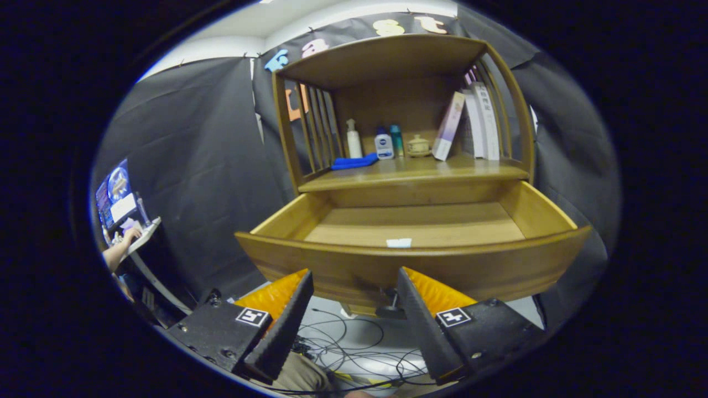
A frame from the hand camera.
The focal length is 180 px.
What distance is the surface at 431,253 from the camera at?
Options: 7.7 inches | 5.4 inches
5.4 inches
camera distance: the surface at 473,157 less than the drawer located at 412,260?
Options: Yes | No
No
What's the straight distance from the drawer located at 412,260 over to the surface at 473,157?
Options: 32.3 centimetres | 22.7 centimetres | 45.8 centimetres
45.8 centimetres
